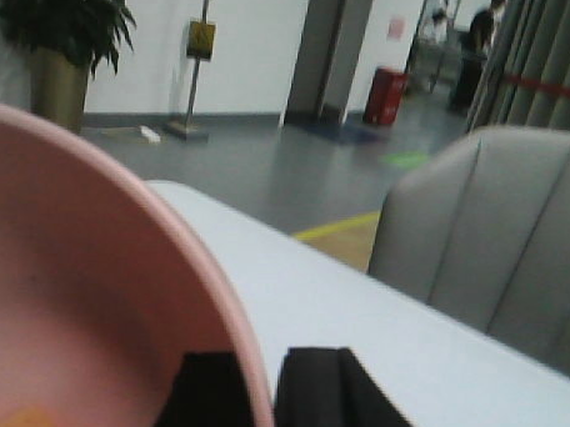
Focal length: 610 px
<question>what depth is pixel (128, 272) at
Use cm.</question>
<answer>13.5</answer>
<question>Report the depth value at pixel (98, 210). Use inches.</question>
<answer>4.8</answer>
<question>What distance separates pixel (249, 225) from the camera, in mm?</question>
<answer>825</answer>
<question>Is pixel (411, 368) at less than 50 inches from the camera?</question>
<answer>Yes</answer>
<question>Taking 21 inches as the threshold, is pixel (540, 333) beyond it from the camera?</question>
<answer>Yes</answer>
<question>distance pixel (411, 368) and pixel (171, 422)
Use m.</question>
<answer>0.515</answer>
